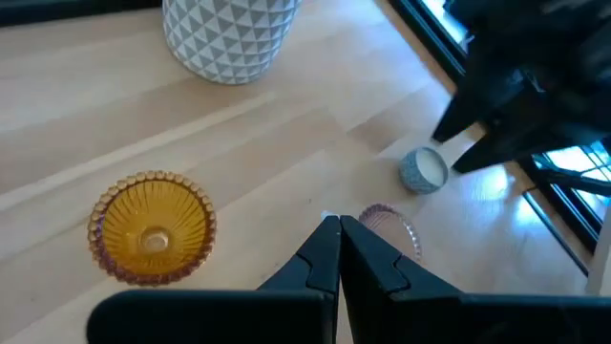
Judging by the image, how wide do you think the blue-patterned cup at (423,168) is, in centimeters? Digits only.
5.8
